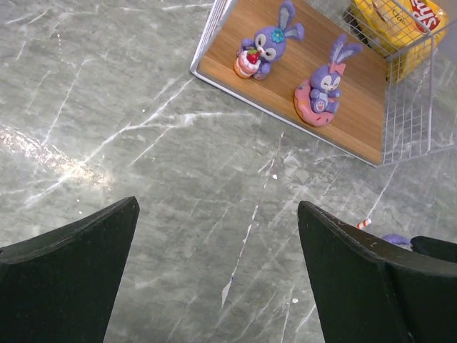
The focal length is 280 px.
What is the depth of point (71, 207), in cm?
23.8
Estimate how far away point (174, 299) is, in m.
0.260
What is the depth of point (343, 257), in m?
0.090
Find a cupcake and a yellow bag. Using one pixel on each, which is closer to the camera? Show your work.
Cupcake: at (246, 66), depth ≈ 30.5 cm
Yellow bag: at (388, 26), depth ≈ 43.6 cm
Depths: 30.5 < 43.6
Closer: cupcake
